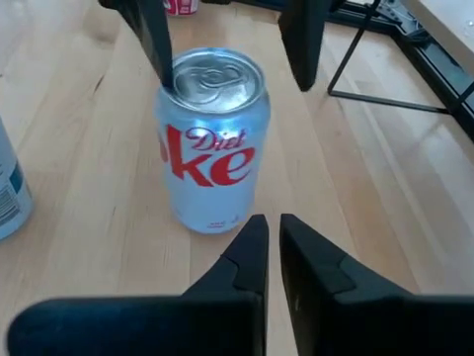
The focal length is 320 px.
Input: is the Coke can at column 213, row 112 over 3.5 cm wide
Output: yes
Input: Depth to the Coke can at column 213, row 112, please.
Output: 15.7 cm
